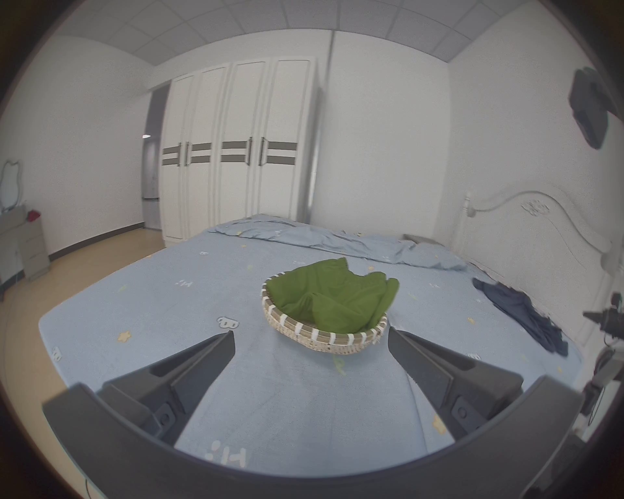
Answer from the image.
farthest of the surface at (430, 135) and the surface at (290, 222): The surface at (430, 135)
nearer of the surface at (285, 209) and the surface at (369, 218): The surface at (285, 209)
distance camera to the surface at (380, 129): 1.54m
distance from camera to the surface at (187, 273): 0.48m
